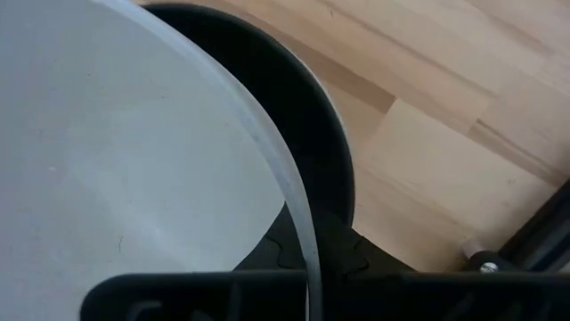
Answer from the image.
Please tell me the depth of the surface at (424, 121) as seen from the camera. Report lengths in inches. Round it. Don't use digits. eight inches
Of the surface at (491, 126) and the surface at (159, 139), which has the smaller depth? the surface at (159, 139)
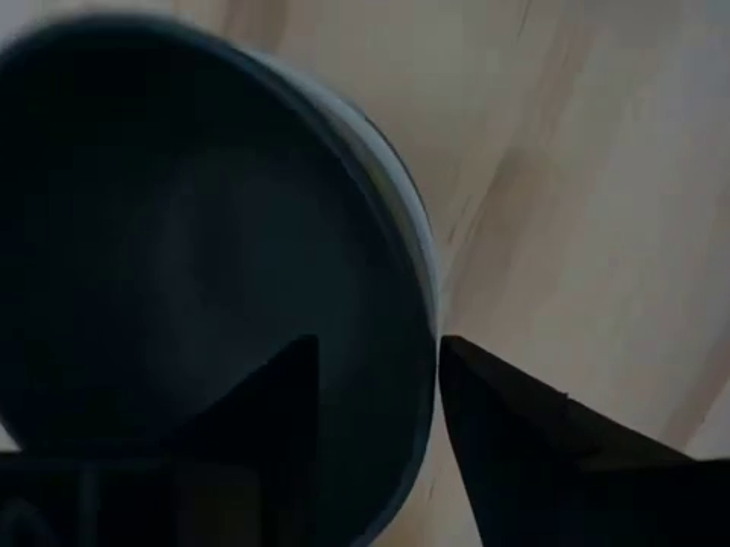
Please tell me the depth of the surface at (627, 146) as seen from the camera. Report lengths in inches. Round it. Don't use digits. eight inches
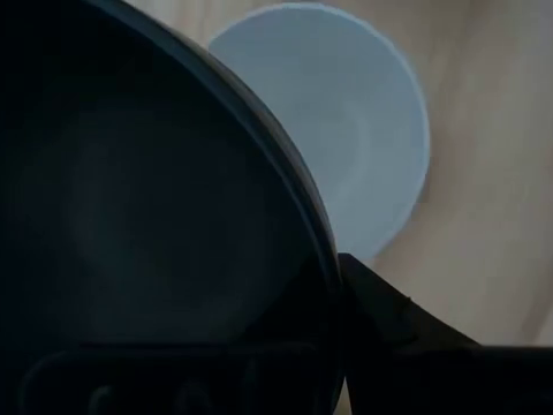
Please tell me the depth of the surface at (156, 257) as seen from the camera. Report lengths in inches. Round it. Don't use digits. five inches
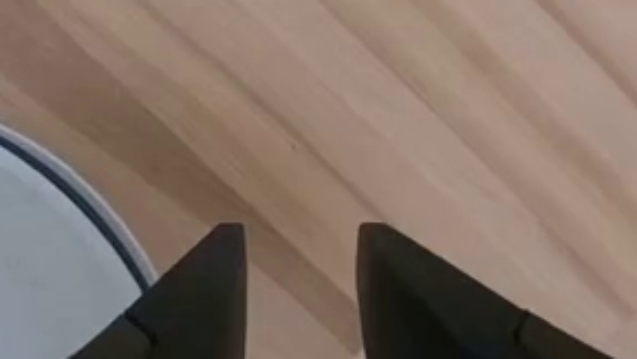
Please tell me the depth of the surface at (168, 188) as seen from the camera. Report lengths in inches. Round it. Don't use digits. nine inches
